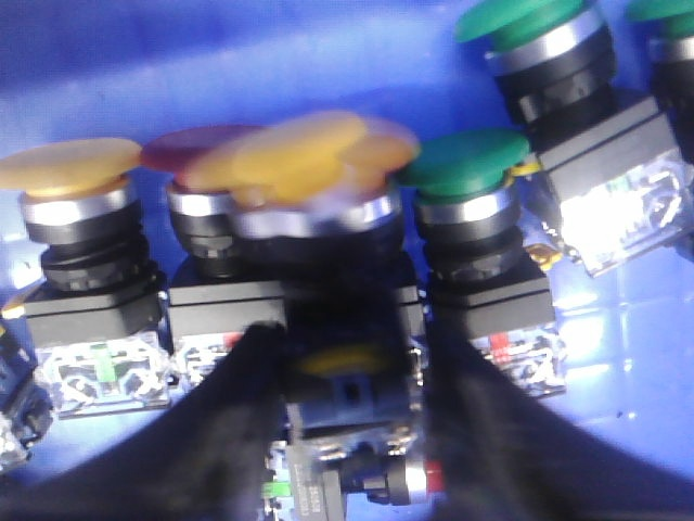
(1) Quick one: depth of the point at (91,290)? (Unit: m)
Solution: About 0.137 m.
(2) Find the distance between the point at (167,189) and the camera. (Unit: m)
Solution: About 0.135 m.
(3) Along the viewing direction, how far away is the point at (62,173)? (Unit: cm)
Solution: About 12.6 cm.
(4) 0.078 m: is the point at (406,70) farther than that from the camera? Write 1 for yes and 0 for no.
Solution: 1
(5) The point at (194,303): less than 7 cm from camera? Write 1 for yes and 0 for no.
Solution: 0
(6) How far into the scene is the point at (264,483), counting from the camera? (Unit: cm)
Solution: About 9.4 cm.
